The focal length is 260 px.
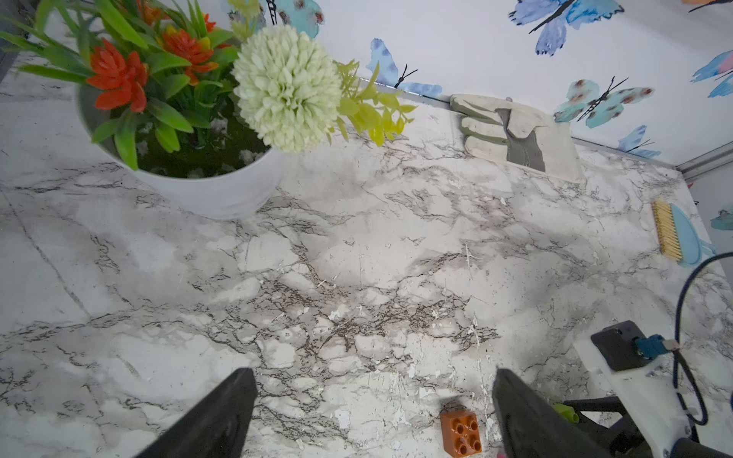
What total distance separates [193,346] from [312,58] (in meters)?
0.245

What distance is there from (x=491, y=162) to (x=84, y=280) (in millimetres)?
509

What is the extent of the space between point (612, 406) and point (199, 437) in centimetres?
34.8

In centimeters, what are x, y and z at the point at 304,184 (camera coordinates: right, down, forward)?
(-8.0, -5.6, 31.2)

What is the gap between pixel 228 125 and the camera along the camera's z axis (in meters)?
0.211

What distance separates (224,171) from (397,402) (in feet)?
0.863

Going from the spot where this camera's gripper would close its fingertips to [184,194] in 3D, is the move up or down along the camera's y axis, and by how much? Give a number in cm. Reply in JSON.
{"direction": "up", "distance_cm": 7.6}

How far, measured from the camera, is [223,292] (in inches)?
9.95

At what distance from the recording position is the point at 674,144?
0.548 metres

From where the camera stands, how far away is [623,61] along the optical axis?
1.300 feet

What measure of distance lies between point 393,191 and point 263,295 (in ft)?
0.648

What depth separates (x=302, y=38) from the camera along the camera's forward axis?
0.143 metres

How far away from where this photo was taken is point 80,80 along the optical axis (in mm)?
138

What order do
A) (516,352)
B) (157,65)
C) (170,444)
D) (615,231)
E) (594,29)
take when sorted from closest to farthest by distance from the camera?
(170,444) < (157,65) < (516,352) < (594,29) < (615,231)

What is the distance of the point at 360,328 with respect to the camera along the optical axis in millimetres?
280

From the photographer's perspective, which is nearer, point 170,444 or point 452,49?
point 170,444

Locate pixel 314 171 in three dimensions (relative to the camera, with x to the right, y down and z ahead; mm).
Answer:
(-69, -73, 321)

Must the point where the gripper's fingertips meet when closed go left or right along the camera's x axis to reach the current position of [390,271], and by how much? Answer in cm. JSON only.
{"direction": "right", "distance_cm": 2.4}

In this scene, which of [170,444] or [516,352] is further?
[516,352]

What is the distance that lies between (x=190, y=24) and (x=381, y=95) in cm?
12.5

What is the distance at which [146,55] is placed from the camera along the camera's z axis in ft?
0.438

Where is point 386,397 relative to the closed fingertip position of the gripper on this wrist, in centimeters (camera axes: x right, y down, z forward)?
(1.7, 10.9, 17.1)

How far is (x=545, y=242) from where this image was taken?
39.5 centimetres

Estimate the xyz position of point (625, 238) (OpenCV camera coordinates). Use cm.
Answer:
(45.3, 0.7, 45.4)

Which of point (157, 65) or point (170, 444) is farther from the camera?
point (157, 65)

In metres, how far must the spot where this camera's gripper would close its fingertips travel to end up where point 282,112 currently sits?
0.140

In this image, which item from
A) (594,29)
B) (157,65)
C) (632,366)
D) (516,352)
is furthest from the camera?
(594,29)
